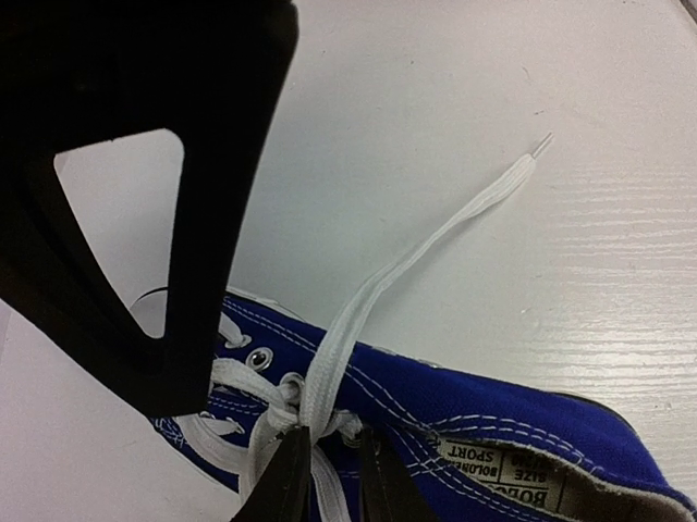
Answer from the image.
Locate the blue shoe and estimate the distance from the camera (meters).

(490,424), 0.08 m

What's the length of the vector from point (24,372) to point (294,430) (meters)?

0.39

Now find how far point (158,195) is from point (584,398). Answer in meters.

0.31

